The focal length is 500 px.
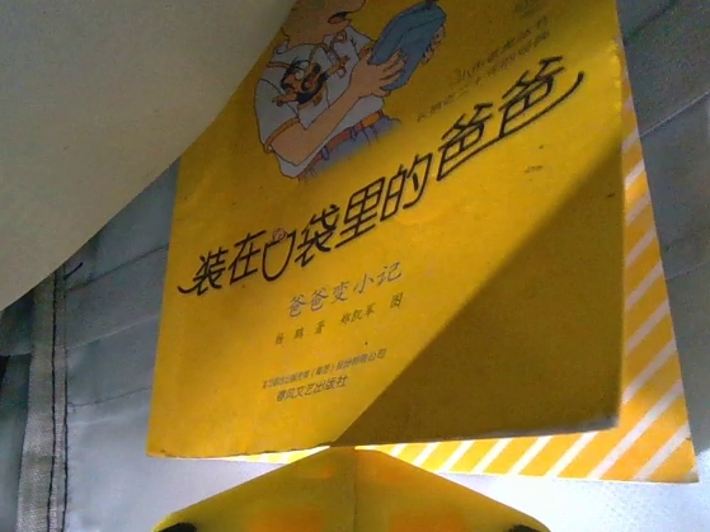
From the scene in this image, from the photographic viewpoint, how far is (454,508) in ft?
0.224

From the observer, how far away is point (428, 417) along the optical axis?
96 mm

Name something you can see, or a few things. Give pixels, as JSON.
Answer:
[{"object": "yellow book", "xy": [428, 226]}]

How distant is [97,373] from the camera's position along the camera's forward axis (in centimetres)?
22.0

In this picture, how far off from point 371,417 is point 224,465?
10.1 cm

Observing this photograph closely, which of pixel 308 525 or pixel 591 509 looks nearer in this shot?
pixel 308 525

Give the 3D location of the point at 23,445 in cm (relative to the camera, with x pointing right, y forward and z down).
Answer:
(-15.1, 22.2, 8.2)

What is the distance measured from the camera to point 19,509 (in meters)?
0.212

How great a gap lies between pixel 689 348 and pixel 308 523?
11.2 cm

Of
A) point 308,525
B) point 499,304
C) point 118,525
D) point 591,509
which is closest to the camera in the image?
point 308,525

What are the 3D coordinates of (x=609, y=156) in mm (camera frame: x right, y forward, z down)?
(45, 89, -19)

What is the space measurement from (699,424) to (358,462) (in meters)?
0.097

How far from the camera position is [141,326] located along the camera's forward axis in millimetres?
213

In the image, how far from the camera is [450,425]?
0.092m

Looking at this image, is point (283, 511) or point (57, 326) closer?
point (283, 511)

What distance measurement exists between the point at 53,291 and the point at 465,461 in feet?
0.689

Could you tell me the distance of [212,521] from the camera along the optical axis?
2.49 inches

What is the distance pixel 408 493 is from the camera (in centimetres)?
7.1
